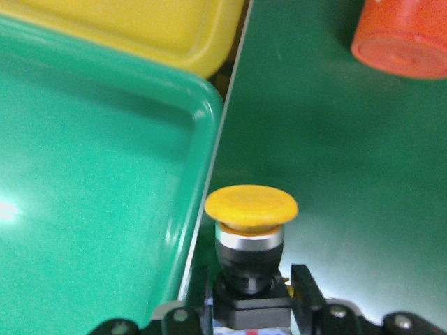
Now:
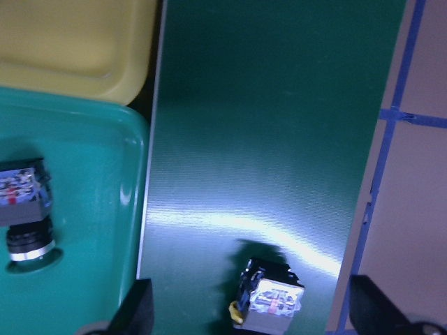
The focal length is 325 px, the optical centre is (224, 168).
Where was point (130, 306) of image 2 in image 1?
on the gripper
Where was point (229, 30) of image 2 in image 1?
out of view
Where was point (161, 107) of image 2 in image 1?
[244, 66]
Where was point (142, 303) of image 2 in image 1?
on the gripper
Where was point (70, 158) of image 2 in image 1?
[133, 134]
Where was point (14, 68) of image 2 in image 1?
[101, 32]
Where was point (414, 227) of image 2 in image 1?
out of view
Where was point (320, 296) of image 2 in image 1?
out of view
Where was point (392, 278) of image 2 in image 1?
out of view
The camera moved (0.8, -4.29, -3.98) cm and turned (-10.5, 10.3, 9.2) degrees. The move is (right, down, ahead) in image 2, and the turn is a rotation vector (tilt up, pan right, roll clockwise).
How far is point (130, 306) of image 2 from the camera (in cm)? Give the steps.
Match in image 1: it moves with the camera, so can't triangulate
Depth ≈ 12.1 cm
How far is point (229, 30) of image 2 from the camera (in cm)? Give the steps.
Match in image 1: out of view, so can't triangulate
Depth ≈ 18.8 cm
